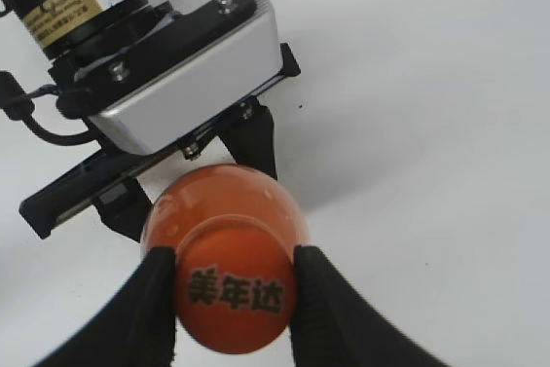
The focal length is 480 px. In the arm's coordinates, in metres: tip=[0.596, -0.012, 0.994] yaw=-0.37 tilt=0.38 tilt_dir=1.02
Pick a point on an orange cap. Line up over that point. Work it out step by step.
Orange cap: pixel (234, 293)
Where the gripper would land: (236, 284)
Error right in the picture ≈ -0.002 m
Error up in the picture ≈ 0.003 m
Picture right, in the arm's axes = (cos(yaw), sin(yaw)) = (cos(-0.37), sin(-0.37)) = (0.932, -0.362)
Picture up, in the arm's axes = (-sin(yaw), cos(yaw)) = (0.362, 0.932)
Move = error right * picture right + error up * picture up = -0.002 * (0.932, -0.362) + 0.003 * (0.362, 0.932) = (-0.001, 0.004) m
New position = tip + move = (0.596, -0.012) + (-0.001, 0.004) = (0.595, -0.008) m
Length of the move = sqrt((-0.001)^2 + 0.004^2) = 0.004 m
Lined up to begin with (within 0.02 m)? 0.004 < 0.02, so yes
